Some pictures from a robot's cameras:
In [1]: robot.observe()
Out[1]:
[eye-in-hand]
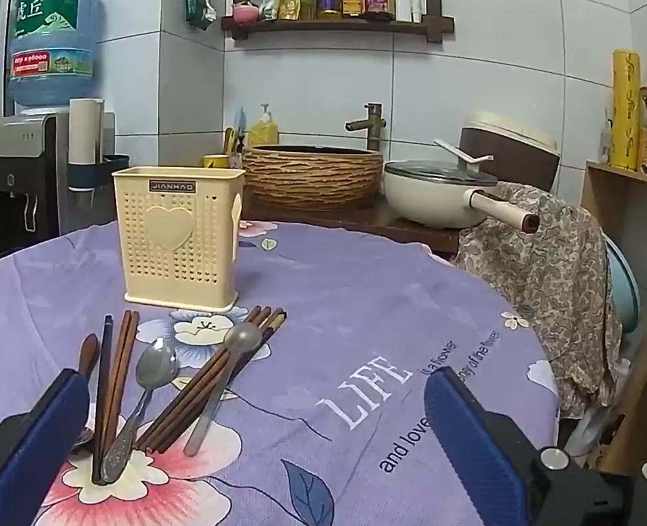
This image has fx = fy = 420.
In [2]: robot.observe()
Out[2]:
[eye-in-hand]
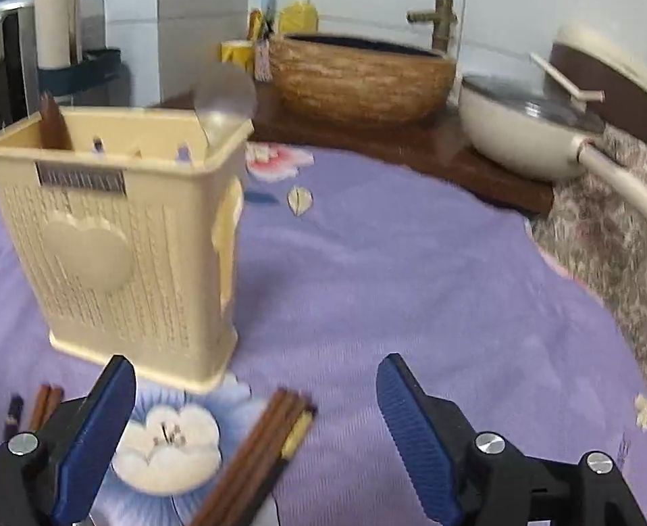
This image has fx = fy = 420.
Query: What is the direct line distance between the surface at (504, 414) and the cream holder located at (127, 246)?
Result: 10 inches
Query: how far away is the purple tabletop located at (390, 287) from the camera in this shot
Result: 14 inches
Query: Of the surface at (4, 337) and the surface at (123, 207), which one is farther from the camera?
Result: the surface at (4, 337)
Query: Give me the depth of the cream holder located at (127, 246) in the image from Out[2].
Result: 7 inches
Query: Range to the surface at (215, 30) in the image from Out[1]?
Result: 48 inches
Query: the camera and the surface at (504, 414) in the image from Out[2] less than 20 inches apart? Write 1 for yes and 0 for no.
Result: 1
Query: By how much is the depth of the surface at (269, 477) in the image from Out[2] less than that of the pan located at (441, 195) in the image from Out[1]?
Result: 26 inches
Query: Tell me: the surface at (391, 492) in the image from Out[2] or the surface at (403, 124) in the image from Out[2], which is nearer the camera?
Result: the surface at (391, 492) in the image from Out[2]
